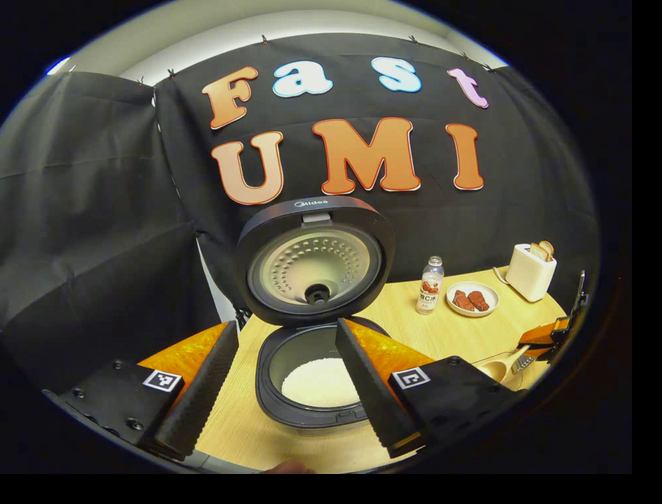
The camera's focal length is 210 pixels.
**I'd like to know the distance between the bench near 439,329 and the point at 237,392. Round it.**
54 centimeters.

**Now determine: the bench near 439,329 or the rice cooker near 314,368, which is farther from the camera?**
The bench.

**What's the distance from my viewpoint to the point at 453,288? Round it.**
62 centimeters.

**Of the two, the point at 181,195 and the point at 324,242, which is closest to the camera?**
The point at 324,242.

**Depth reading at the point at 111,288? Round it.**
41 centimeters.

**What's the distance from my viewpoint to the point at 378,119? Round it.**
61 centimeters.

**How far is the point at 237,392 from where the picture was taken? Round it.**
34 centimeters.

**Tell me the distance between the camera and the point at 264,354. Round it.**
31 centimeters.

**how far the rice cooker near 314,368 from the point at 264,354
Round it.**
12 centimeters.

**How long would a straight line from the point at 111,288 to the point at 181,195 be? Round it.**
63 centimeters.

